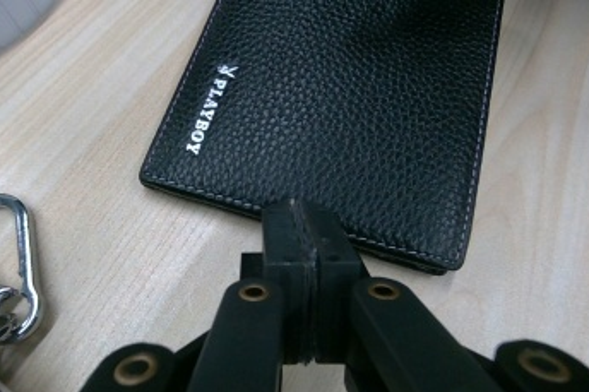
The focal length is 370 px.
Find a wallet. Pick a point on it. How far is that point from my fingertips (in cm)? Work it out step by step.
Where the fingertips would meet: at (297, 230), depth ≈ 11.4 cm
Wallet: at (327, 113), depth ≈ 11.9 cm
Forward = object depth − fingertip depth = 11.9 − 11.4 = 0.5 cm
Right of the fingertips ≈ 1.0 cm
Down from the fingertips ≈ -3.7 cm
Straight-line distance = √(forward² + right² + down²) = √(0.5² + 1.0² + (-3.7)²) = 3.9 cm
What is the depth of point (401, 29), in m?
0.130
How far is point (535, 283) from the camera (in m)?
0.111
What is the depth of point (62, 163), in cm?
12.2
